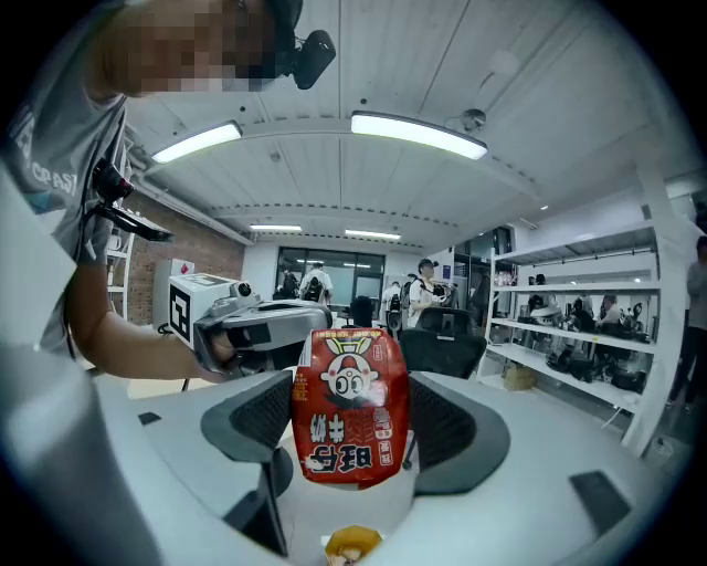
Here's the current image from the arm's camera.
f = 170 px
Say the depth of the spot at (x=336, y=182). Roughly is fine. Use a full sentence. In camera coordinates, the spot at (x=336, y=182) has a depth of 2.4 m.
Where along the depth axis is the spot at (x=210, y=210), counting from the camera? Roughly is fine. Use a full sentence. The estimated depth of the spot at (x=210, y=210) from the camera is 3.0 m.
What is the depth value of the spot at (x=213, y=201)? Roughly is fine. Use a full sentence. The spot at (x=213, y=201) has a depth from the camera of 2.8 m.
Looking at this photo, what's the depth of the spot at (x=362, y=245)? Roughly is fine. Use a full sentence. The spot at (x=362, y=245) is at a depth of 5.0 m.
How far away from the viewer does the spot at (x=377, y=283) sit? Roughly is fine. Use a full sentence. The distance between the lens and the spot at (x=377, y=283) is 5.1 m.
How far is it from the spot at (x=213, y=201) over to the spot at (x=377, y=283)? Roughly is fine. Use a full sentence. Measured point to point, the spot at (x=213, y=201) and the spot at (x=377, y=283) are 4.8 m apart.
